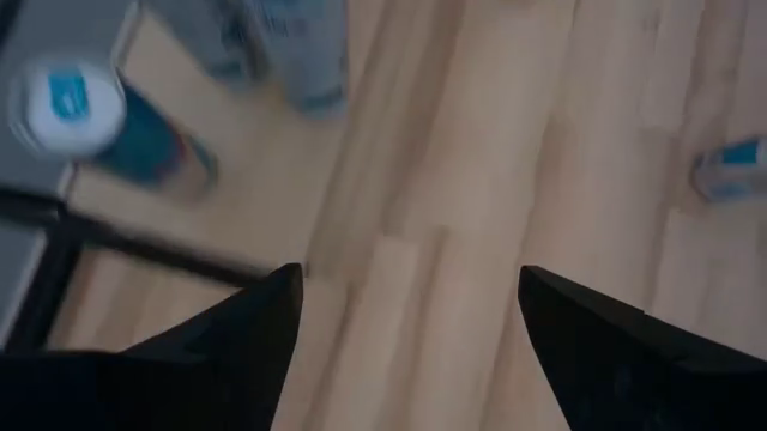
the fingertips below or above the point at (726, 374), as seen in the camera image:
above
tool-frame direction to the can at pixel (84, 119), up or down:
up
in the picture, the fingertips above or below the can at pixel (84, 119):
below
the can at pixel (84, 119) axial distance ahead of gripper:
9.0 centimeters
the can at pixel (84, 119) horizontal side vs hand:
left
